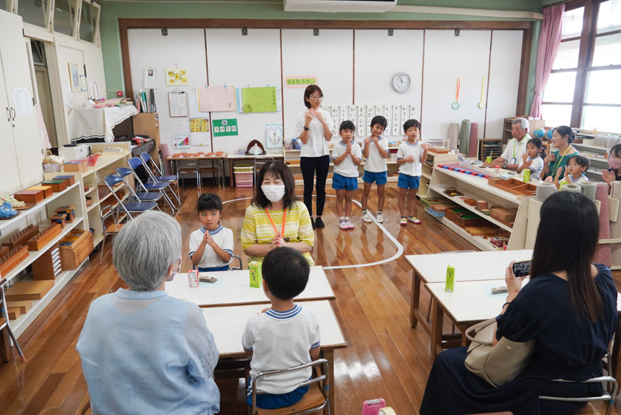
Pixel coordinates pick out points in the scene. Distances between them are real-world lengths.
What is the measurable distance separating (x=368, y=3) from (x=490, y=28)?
2.80 m

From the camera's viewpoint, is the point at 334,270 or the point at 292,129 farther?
the point at 292,129

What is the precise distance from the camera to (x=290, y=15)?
825cm

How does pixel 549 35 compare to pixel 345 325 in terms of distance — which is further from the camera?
pixel 549 35

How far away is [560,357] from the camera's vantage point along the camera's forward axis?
5.90 feet

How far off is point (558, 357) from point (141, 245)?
1649mm

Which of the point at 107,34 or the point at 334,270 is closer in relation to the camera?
the point at 334,270

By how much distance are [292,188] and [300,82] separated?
590 cm

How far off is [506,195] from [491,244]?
0.58 meters

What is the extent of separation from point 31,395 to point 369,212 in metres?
4.84

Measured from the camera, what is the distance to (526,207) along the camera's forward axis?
4.42 meters

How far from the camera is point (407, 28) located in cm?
859

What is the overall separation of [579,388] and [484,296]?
807 millimetres

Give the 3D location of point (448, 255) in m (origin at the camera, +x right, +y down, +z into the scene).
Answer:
(1.01, 0.35, 3.29)

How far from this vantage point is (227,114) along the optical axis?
859 centimetres

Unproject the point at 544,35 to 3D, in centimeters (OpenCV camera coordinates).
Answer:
(444, -326, 852)

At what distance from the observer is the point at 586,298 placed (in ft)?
5.75

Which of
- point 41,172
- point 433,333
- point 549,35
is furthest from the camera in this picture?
point 549,35

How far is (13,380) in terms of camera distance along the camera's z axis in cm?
289

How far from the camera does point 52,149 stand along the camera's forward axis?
559 centimetres

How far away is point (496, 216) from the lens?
5.08 meters

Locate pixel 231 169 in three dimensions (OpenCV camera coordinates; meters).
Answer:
(-1.50, -0.72, 8.62)

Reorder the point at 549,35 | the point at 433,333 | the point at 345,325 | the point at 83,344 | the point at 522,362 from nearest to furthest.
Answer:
1. the point at 83,344
2. the point at 522,362
3. the point at 433,333
4. the point at 345,325
5. the point at 549,35
